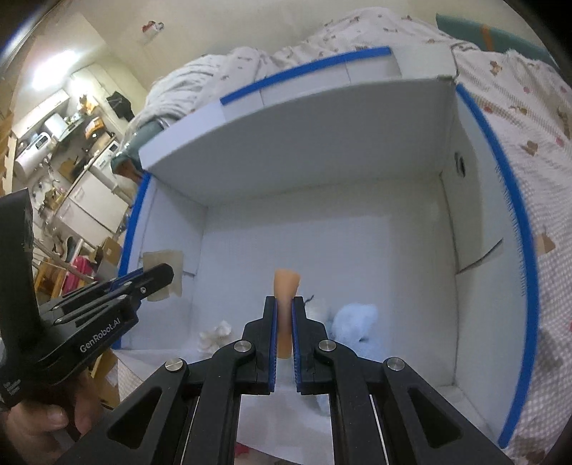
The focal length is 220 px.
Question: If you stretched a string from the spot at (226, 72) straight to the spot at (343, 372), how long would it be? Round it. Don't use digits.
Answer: one hundred four centimetres

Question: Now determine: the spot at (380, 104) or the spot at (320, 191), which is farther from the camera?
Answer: the spot at (320, 191)

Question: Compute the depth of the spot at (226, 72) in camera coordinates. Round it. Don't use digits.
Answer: sixty-nine centimetres

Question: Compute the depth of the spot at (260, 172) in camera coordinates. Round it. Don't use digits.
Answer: twenty-three centimetres

